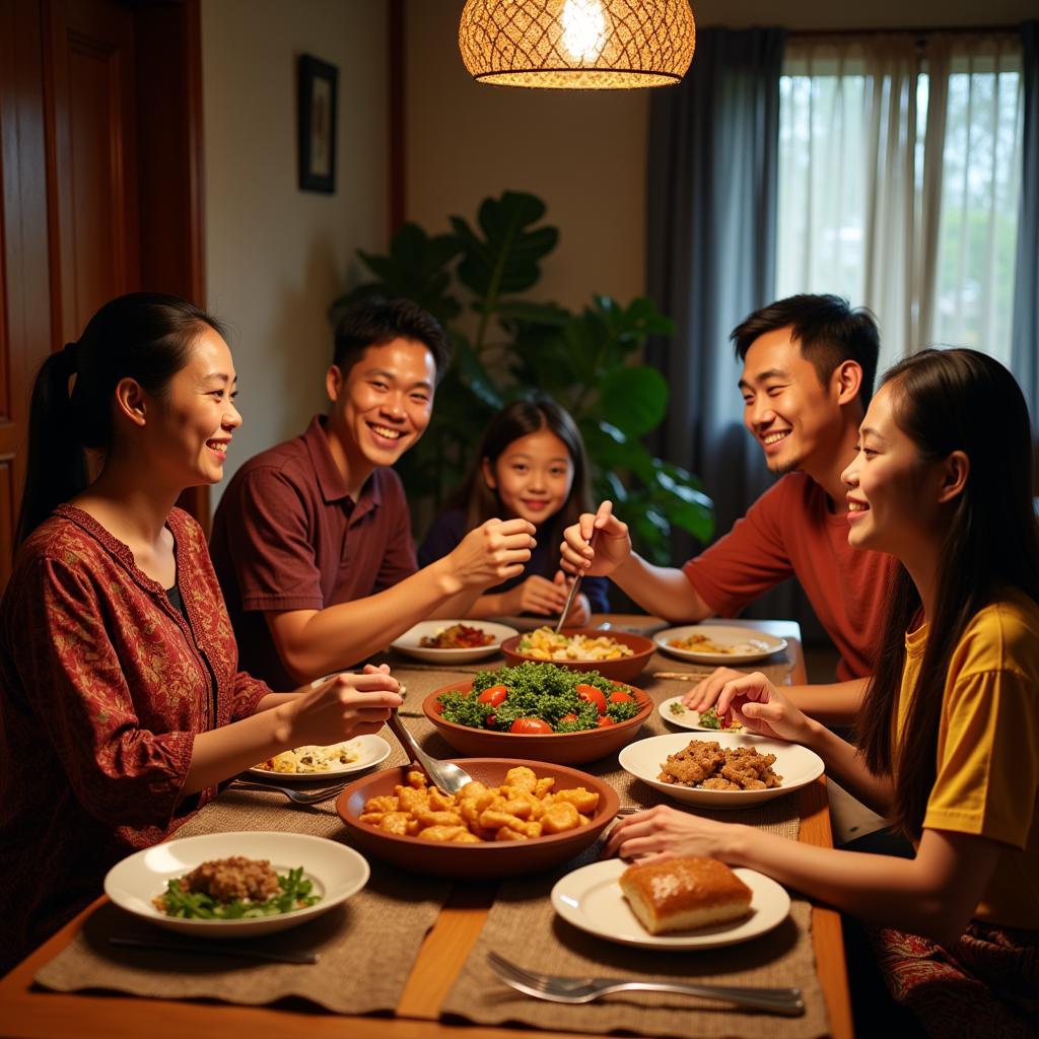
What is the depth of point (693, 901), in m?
1.26
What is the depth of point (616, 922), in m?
1.29
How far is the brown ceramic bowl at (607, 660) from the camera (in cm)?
222.9
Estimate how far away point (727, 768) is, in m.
1.66
